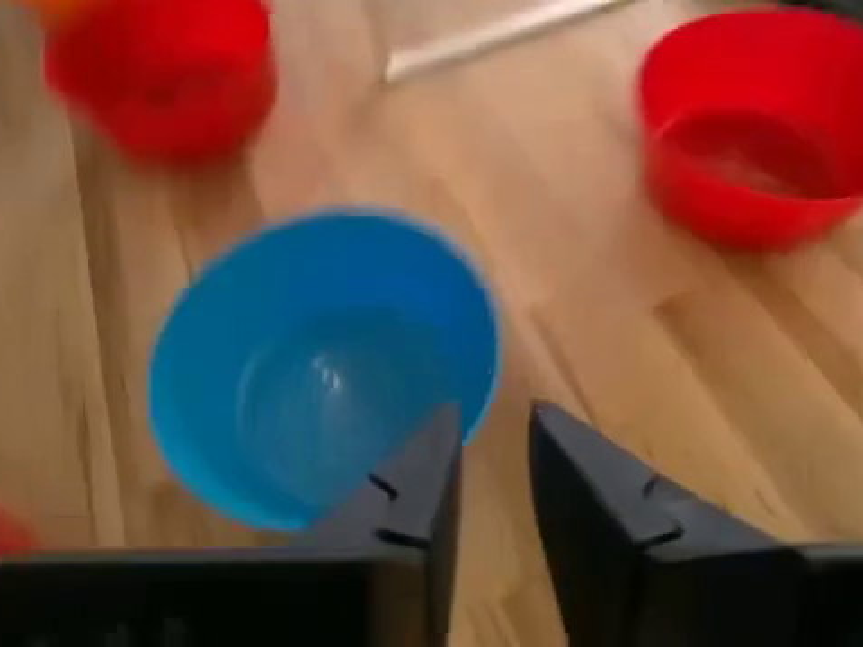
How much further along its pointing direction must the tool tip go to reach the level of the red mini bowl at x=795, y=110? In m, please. About 0.204 metres along the axis.
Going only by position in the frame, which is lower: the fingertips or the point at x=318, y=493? The point at x=318, y=493 is lower in the frame.
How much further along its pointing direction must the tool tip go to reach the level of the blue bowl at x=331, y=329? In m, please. About 0.133 metres along the axis.
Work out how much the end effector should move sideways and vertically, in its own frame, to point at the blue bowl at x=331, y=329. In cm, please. To center the blue bowl at x=331, y=329 on the tool axis, the gripper moves 5.8 centimetres to the left and 3.2 centimetres down.
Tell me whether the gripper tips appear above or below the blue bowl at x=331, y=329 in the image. The gripper tips appear below the blue bowl at x=331, y=329 in the image.
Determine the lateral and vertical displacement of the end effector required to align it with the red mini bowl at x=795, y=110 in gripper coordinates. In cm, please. Move 15.9 centimetres to the right and 5.4 centimetres up.
